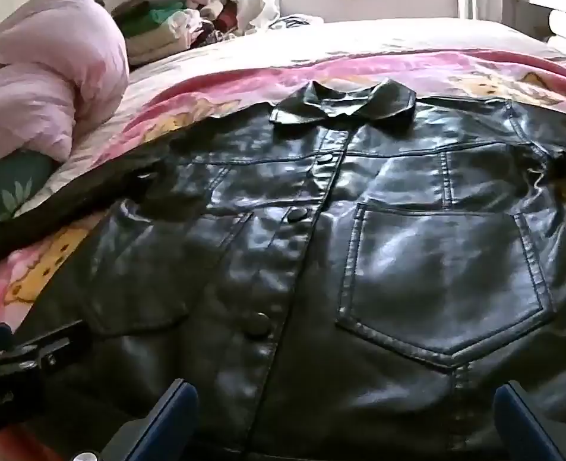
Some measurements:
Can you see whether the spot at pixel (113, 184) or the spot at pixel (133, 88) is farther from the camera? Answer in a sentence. The spot at pixel (133, 88) is further away.
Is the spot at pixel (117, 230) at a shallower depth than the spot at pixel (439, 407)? No.
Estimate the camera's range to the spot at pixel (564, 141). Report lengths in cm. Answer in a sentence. It's 28.6 cm away.
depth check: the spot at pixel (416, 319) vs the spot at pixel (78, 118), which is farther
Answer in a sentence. The farther one is the spot at pixel (78, 118).
